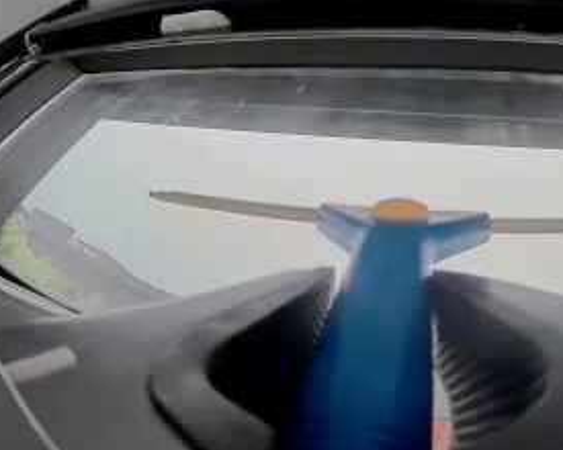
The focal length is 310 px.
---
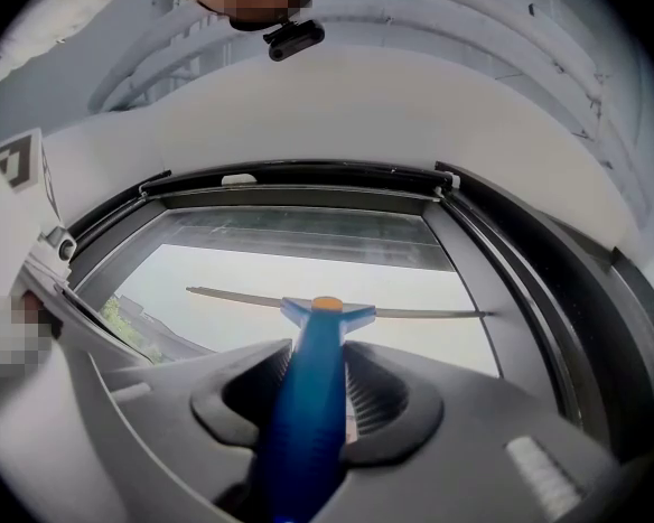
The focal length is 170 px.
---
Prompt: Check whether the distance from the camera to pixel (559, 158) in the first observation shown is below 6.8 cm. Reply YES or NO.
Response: NO

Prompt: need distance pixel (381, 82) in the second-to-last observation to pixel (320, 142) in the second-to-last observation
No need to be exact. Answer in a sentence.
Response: I'd say 10 cm.

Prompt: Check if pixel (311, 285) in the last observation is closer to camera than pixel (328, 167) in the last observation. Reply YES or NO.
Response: YES

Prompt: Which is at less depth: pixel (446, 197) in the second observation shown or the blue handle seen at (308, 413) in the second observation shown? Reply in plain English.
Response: The blue handle seen at (308, 413) in the second observation shown, it seems.

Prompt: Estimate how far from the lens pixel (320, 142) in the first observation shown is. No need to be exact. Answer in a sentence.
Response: I'd estimate 23 cm.

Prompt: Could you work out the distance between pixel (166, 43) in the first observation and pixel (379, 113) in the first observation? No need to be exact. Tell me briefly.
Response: About 23 cm apart.

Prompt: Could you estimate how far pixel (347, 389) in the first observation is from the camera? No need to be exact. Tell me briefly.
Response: Somewhere near 8 cm.

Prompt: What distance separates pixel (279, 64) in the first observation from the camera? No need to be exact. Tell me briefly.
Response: Roughly 32 cm.

